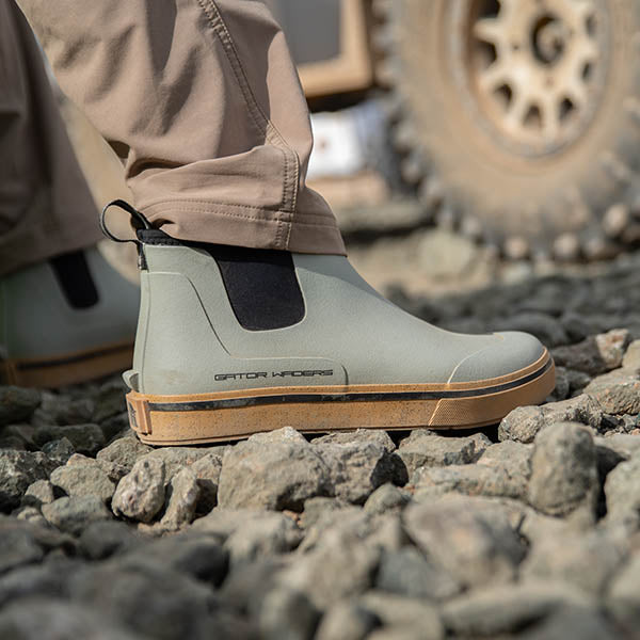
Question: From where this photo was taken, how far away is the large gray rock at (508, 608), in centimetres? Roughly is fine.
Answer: Approximately 59 centimetres

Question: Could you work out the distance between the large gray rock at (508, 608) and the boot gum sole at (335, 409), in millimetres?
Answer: Approximately 288 millimetres

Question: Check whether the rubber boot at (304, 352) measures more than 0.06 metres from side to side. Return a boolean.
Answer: True

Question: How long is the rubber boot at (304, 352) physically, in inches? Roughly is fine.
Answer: Approximately 12 inches

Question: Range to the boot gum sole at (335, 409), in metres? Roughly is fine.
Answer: Approximately 0.85 metres

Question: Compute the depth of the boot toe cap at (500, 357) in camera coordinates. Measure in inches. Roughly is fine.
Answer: Approximately 34 inches

